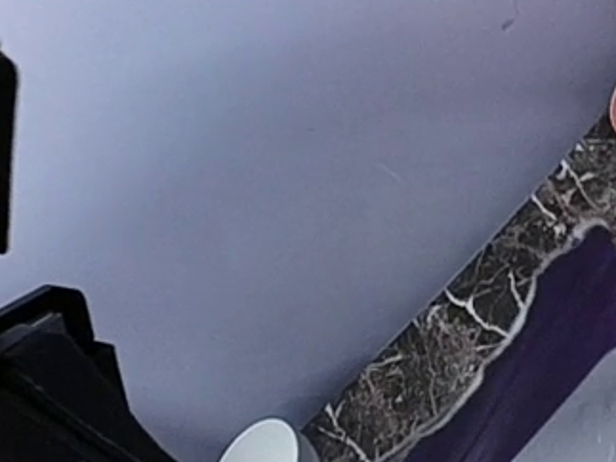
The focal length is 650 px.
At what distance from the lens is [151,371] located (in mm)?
620

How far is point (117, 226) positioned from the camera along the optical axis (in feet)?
1.813

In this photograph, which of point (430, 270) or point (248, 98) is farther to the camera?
point (430, 270)

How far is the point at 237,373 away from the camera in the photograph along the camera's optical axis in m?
0.643

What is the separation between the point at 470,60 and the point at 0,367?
51.6 centimetres

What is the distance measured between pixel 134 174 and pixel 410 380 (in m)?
0.298

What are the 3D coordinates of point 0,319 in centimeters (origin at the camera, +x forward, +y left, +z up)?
(16.7, 8.5, -2.5)

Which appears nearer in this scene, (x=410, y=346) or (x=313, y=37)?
(x=313, y=37)

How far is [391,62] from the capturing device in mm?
553

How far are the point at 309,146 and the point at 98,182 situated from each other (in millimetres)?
185

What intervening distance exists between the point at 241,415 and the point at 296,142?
0.295 meters

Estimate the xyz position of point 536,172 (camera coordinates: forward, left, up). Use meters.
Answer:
(0.633, -0.231, 0.058)

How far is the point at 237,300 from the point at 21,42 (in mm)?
301

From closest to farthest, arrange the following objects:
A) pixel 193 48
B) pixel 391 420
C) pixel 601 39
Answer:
pixel 193 48, pixel 391 420, pixel 601 39

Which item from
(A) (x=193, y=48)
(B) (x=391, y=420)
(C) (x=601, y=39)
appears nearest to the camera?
(A) (x=193, y=48)

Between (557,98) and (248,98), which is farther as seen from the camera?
(557,98)

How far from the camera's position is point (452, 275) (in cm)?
65.6

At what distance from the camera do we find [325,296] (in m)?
0.631

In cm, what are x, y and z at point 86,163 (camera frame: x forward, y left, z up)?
(52.5, 18.5, 5.6)

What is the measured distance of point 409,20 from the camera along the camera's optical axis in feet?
1.777

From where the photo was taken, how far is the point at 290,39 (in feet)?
1.722

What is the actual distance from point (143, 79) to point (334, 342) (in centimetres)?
31.9

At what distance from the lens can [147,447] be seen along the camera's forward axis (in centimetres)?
13.1
